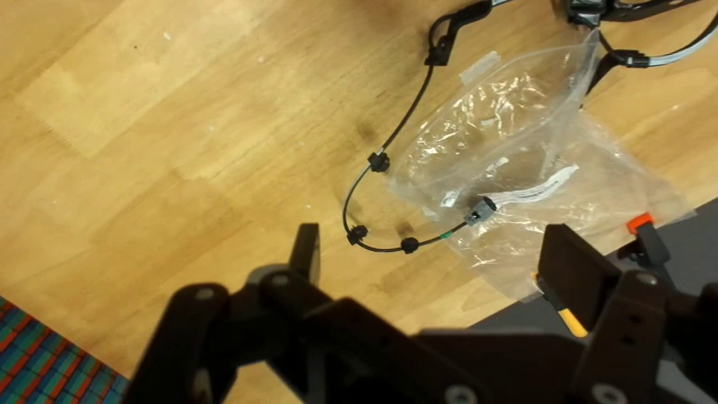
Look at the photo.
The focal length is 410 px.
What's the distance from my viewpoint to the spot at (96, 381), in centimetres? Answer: Somewhere near 52.0 centimetres.
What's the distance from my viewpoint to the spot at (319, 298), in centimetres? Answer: Somewhere near 10.4 centimetres.
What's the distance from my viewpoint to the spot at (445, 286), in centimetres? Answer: Somewhere near 52.0 centimetres.
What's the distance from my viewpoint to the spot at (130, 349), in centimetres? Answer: Somewhere near 53.0 centimetres.
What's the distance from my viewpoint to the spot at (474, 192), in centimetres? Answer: Somewhere near 46.2 centimetres.
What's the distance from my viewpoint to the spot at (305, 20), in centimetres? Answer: Somewhere near 36.7 centimetres.
